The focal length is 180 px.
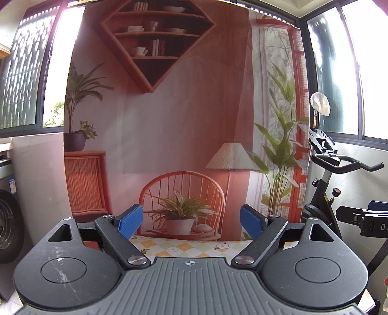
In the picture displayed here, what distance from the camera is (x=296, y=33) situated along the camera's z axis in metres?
0.709

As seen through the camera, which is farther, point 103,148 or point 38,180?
point 38,180

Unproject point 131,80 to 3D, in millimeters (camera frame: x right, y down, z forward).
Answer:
(-235, -319, 625)

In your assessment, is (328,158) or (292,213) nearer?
(328,158)

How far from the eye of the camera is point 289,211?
33.52 inches

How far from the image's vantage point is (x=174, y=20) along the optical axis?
0.599m

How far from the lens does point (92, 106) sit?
2.015 ft

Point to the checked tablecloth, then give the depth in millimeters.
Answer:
(191, 247), 683 millimeters

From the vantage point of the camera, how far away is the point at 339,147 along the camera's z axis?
34.76 inches

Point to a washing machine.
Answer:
[7, 230]

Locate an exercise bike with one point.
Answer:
(339,170)

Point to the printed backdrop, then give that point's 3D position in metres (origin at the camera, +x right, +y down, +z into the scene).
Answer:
[184,116], at (-0.029, -0.180, 0.694)

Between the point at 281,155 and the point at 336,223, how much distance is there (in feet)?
1.642

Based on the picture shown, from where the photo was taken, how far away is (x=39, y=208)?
35.20 inches

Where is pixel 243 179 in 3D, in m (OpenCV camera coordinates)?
(0.228, 0.073, 0.797)

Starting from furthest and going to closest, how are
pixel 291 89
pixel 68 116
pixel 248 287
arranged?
pixel 291 89 → pixel 68 116 → pixel 248 287

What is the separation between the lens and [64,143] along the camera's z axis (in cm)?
61.6

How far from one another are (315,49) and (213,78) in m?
1.259

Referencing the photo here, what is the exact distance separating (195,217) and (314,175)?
75.7 cm

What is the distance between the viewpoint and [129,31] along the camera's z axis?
576mm

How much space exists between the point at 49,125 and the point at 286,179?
143.1 centimetres
